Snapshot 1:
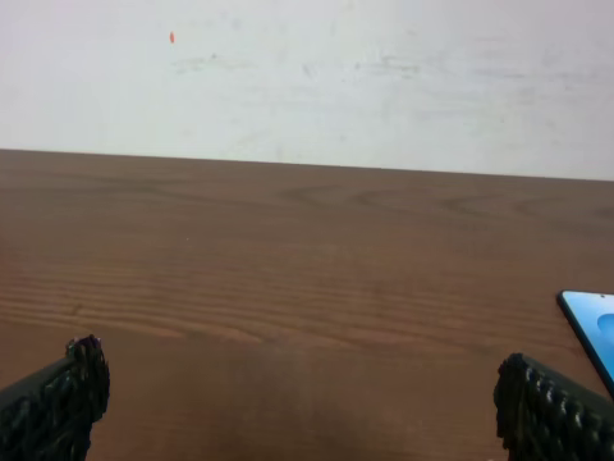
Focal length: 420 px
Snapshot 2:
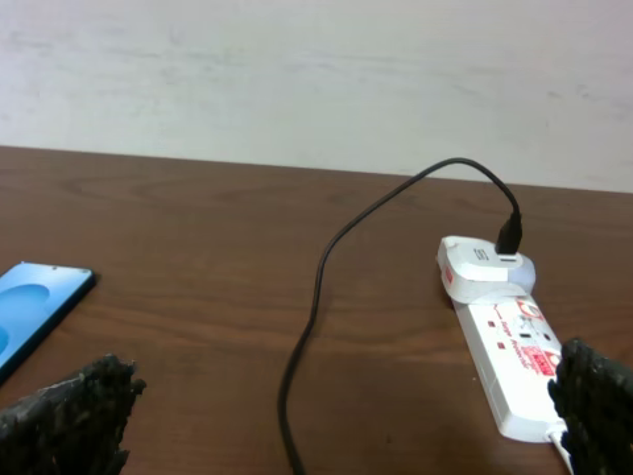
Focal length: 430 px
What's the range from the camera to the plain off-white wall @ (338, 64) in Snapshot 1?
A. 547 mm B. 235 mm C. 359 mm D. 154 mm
A
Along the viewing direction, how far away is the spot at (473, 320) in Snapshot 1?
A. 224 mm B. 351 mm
B
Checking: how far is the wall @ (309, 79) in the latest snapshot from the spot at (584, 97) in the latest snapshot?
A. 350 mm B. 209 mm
A
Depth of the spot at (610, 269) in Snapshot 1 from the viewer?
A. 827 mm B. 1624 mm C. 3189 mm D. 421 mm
D
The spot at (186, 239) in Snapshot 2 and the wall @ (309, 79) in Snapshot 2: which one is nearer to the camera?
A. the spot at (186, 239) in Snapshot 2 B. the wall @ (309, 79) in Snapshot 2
A
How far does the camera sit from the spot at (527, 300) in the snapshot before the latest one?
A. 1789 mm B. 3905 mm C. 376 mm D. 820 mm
C
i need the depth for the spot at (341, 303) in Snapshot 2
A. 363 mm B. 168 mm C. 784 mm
A
